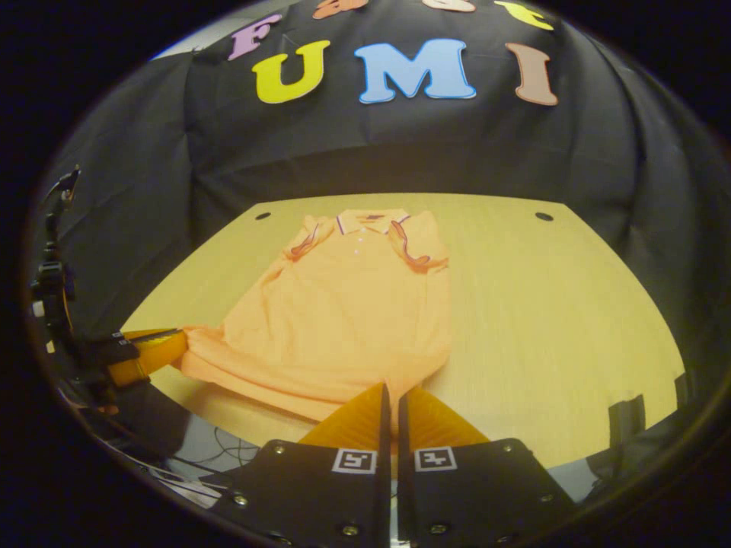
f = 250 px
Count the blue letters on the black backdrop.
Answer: There is one blue letter on the backdrop.
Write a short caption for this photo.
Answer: Robot grippers handling a polo shirt
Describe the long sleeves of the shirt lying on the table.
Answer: The shirt has short sleeves, not long ones.
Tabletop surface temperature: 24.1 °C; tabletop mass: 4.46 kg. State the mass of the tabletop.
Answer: The tabletop's mass is 4.46 kg.
Am I right that the shirt at [345, 320] is closer to the camera than pixel [550, 127], or not?
Answer: Yes
Which is closest to the camera between pixel [314, 342] and pixel [272, 389]?
Answer: Pixel [272, 389]
Compute the depth of pixel [228, 246] in camera coordinates.
Answer: 58.8 centimeters
Is pixel [437, 108] more than 120 centimeters from where the picture was taken?
Answer: No
